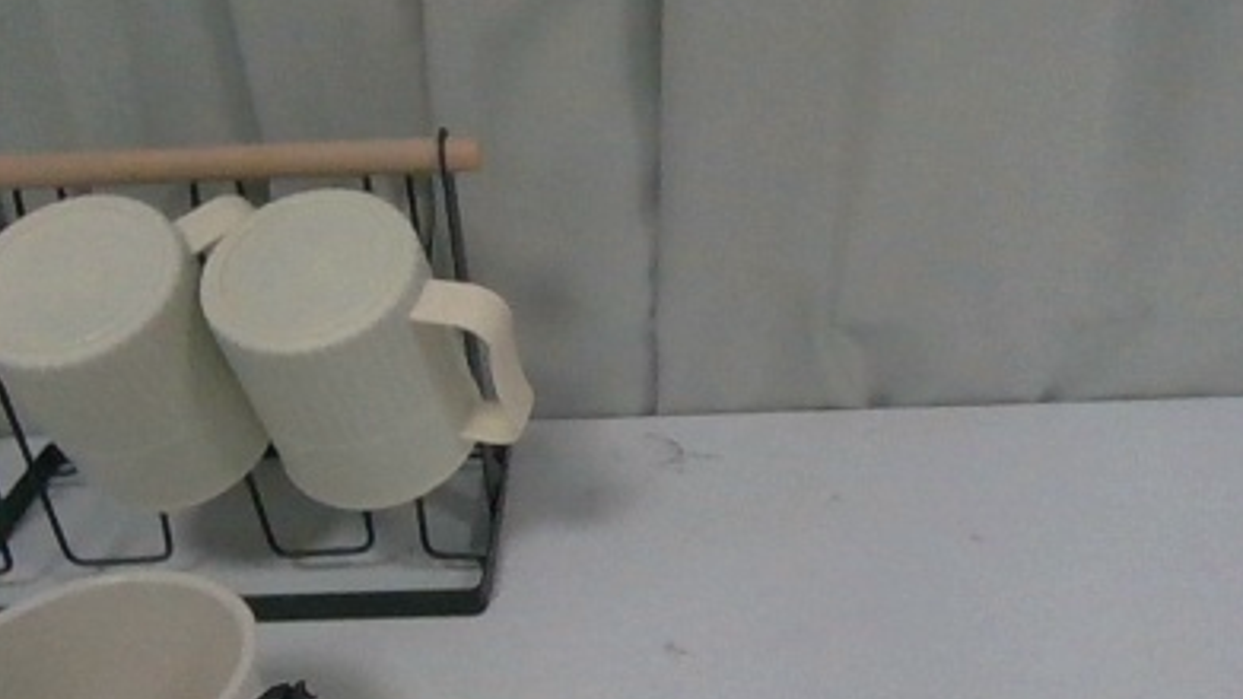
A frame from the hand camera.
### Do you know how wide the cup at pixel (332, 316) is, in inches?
Maybe 3.3 in.

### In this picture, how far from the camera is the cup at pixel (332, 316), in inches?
Approximately 16.3 in.

